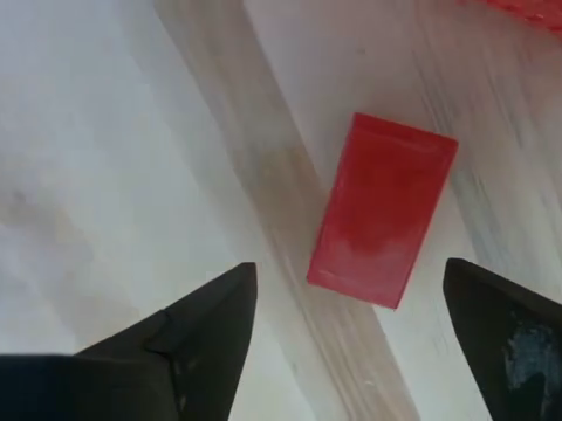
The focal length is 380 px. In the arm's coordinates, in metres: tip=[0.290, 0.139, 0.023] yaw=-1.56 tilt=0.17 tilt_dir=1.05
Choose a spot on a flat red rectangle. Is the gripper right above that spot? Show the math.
Flat red rectangle: at (381, 209)
Where the gripper would land: (359, 258)
Error right in the image ≈ 0.007 m
Error up in the image ≈ 0.017 m
Image right, in the arm's axes = (cos(yaw), sin(yaw)) = (cos(-1.56), sin(-1.56)) = (0.011, -1.000)
Image up, in the arm's axes = (-sin(yaw), cos(yaw)) = (1.000, 0.011)
Move = error right × image right + error up × image up = 0.007 × (0.011, -1.000) + 0.017 × (1.000, 0.011) = (0.017, -0.007) m
Target = tip + move = (0.290, 0.139) + (0.017, -0.007) = (0.307, 0.132) m
Length of the move = √(0.017² + (-0.007)²) = 0.018 m
Lined up (within 0.02 m)? 0.018 < 0.02, so yes
